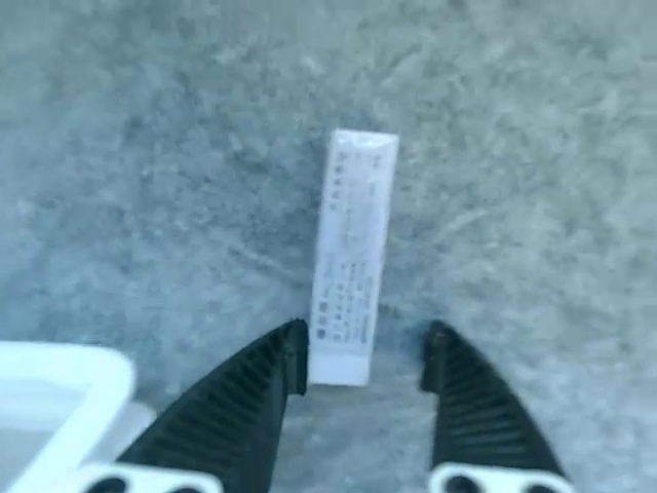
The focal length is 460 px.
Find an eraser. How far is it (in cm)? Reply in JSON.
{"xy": [355, 237], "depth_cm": 12.2}
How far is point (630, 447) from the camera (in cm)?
11.8
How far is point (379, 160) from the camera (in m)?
0.119
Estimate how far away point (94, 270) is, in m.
0.134
